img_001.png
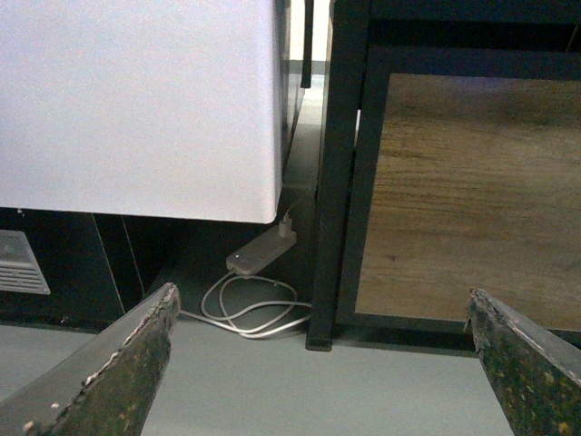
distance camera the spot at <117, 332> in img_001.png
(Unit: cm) 7.5
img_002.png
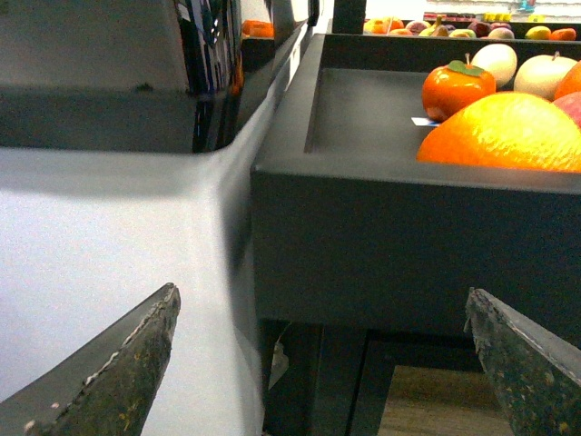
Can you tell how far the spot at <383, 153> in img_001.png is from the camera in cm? 49.1
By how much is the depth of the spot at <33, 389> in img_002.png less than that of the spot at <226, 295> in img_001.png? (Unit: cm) 79.8
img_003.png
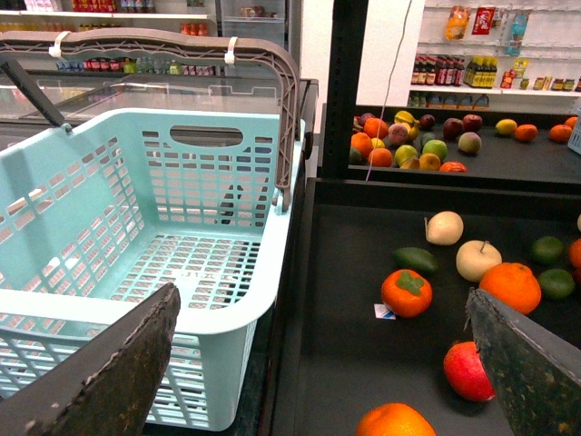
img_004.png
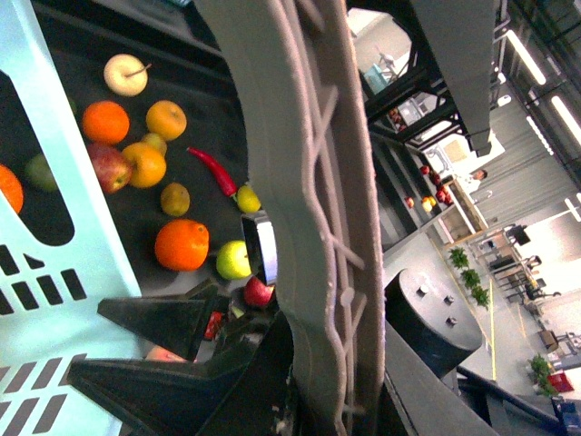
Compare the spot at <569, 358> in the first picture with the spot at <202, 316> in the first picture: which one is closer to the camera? spot at <569, 358> in the first picture
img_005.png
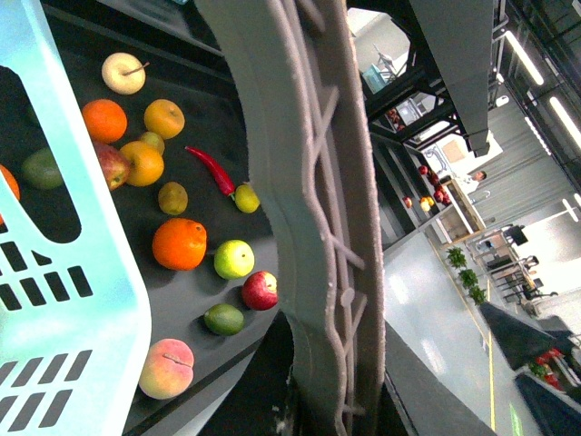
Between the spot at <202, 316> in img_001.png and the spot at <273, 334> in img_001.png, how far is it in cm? 16.6
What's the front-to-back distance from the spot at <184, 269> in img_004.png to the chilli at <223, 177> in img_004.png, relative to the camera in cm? 23.4
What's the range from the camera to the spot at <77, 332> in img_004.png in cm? 22.2
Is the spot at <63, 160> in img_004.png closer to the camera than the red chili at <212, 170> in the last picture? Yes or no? yes
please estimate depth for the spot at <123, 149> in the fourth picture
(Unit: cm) 69.0
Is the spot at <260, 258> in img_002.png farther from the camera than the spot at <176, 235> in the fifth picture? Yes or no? no
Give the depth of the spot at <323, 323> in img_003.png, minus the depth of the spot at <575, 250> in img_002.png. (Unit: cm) 47.5
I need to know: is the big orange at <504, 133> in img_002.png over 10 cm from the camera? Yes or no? yes
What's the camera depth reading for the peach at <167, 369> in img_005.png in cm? 49.5
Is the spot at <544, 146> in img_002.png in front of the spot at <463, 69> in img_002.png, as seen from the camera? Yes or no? yes
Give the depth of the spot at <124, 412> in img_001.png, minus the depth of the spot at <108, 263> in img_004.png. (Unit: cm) -13.9
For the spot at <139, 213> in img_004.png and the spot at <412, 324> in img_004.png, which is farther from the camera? spot at <139, 213> in img_004.png
